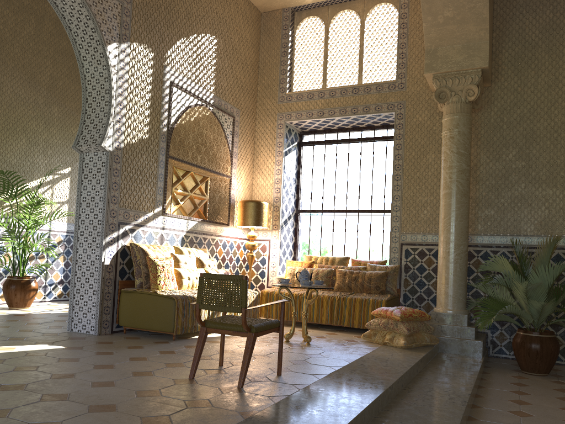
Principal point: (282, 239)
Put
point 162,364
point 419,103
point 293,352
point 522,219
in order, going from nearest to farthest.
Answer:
point 162,364
point 293,352
point 522,219
point 419,103

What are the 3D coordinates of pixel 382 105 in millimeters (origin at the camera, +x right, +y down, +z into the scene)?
(2344, -3125, 11437)

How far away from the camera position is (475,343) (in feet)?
29.7

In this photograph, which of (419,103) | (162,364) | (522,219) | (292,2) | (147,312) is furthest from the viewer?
(292,2)

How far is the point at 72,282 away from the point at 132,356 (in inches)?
101

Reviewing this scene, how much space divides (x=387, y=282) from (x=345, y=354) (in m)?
3.41

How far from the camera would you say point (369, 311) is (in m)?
9.90

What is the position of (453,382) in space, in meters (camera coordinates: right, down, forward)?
(2.38, 2.00, 6.81)

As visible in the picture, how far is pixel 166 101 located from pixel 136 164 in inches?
61.7

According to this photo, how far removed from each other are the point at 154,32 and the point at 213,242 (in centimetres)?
453

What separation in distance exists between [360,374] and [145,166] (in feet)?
18.0

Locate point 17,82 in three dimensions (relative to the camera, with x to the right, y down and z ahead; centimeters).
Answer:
(-662, -392, 1223)

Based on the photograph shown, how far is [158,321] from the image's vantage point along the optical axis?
8063 millimetres

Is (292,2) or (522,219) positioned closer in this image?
(522,219)

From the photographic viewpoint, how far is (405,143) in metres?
11.1

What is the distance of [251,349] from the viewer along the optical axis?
5416 millimetres

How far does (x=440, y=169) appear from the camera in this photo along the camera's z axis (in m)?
10.8

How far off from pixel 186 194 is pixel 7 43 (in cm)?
613

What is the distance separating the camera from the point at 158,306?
8.08 metres

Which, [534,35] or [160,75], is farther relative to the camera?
[534,35]

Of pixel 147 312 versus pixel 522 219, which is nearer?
pixel 147 312

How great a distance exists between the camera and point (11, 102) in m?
12.1

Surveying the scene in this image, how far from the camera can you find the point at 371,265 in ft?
35.7
